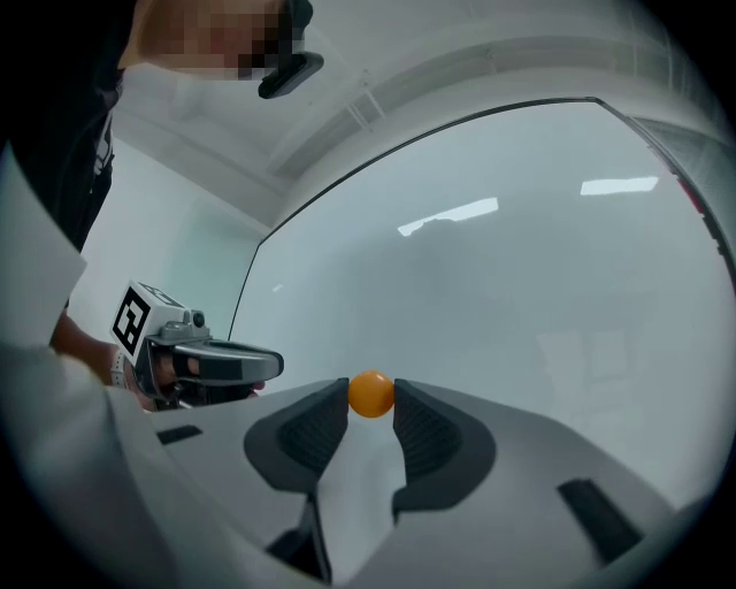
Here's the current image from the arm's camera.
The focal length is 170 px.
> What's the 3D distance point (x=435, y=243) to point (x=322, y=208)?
0.341 m
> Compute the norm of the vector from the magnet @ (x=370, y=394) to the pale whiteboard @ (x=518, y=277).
0.152 m
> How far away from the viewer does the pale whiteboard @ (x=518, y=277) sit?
0.123 m
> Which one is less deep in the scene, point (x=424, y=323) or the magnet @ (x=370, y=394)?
the magnet @ (x=370, y=394)
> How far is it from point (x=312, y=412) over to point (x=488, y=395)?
0.129 m
